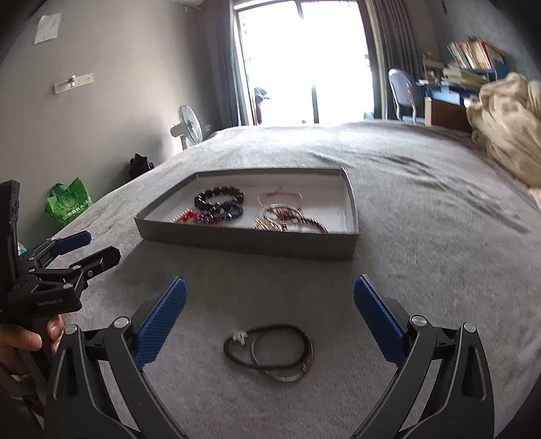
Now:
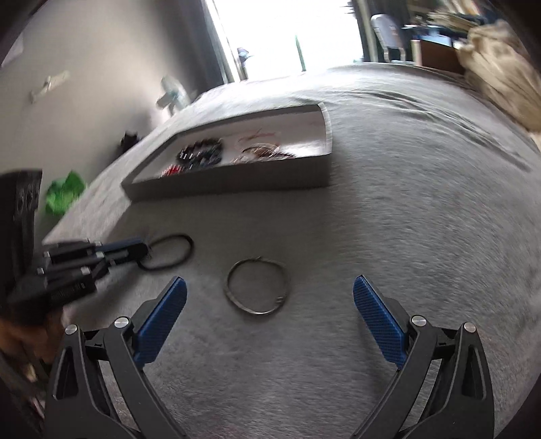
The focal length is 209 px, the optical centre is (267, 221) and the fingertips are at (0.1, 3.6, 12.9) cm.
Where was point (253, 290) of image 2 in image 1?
[278, 357]
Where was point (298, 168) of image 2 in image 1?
[326, 243]
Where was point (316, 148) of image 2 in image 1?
[338, 217]
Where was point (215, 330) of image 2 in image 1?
[243, 393]
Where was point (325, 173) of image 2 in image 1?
[350, 249]
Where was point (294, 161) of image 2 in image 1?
[323, 237]
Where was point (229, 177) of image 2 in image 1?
[255, 240]
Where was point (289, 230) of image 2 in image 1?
[313, 302]
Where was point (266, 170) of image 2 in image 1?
[293, 240]
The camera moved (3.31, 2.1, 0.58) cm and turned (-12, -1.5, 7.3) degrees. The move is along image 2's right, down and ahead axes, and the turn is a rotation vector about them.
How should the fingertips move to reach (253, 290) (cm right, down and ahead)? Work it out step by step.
Match in image 1: (278, 357)
Lens distortion: too large to triangulate
Depth ≈ 13.5 cm
Right of the camera ≈ -1.0 cm
Down from the camera ≈ 4.7 cm
Offset = (right, down, depth) − fingertips = (-1.0, 4.7, 13.5) − (0.1, 3.6, 12.9) = (-1.1, 1.1, 0.6) cm
Is that point where the fingertips would close? maybe
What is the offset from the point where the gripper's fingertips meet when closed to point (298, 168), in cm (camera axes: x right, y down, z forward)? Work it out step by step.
Match in image 1: (326, 243)
Lens distortion: small
Corrected for the turn = (326, 243) rotated by (12, 1.5, -7.3) degrees = (332, 191)
Parallax in x = 332 − 298 = 34 px
Pixels from centre = 332 − 267 = 65 px
Depth = (focal length × move right − pixels from centre × move ahead) ÷ parallax = (209 × 3.31 − 65 × 0.58) ÷ 34 = (691.79 − 37.7) ÷ 34 = 654.09 ÷ 34 = 19.2 cm
Right of the camera = (x − centre x) × depth ÷ focal length = (298 − 267) × 19.2 ÷ 209 = 2.8 cm
Down from the camera = (y − centre y) × depth ÷ focal length = (168 − 221) × 19.2 ÷ 209 = -4.9 cm
Offset = (right, down, depth) − fingertips = (2.8, -4.9, 19.2) − (0.1, 3.6, 12.9) = (2.7, -8.5, 6.3) cm
Is that point where the fingertips would close? no
